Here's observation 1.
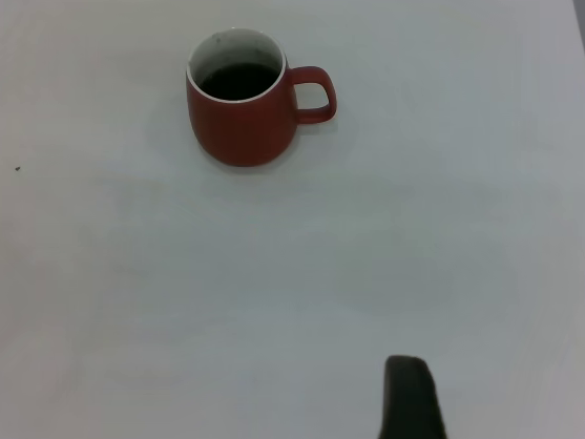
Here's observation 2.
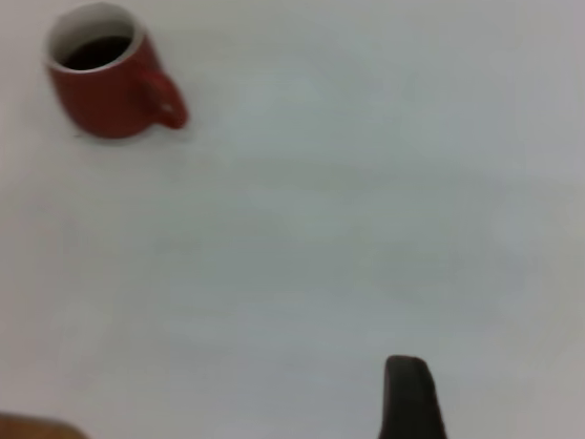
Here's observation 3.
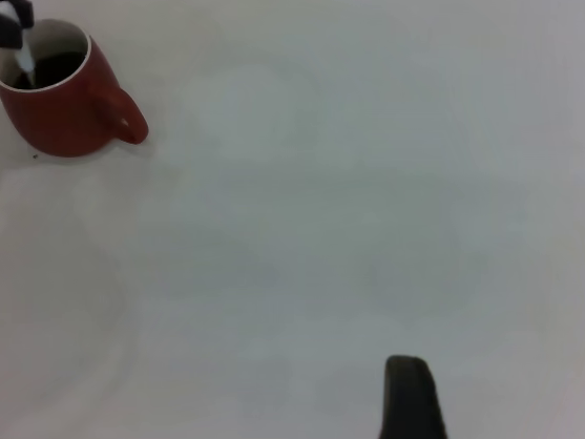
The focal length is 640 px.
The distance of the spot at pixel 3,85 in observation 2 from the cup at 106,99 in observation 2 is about 15.0 cm.
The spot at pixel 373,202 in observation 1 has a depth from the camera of 55.6 cm.
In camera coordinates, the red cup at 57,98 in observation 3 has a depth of 51.2 cm.
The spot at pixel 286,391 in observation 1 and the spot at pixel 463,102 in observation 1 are 32.2 cm apart.
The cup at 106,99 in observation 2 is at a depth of 54.2 cm.
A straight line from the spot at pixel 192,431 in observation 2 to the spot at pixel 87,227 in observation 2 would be 19.7 cm long.
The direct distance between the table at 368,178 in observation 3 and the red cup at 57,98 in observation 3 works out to 26.5 cm.
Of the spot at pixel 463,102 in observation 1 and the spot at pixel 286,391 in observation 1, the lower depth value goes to the spot at pixel 286,391 in observation 1.
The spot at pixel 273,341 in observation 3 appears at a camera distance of 49.2 cm.
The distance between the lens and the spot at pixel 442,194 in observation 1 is 55.9 cm.
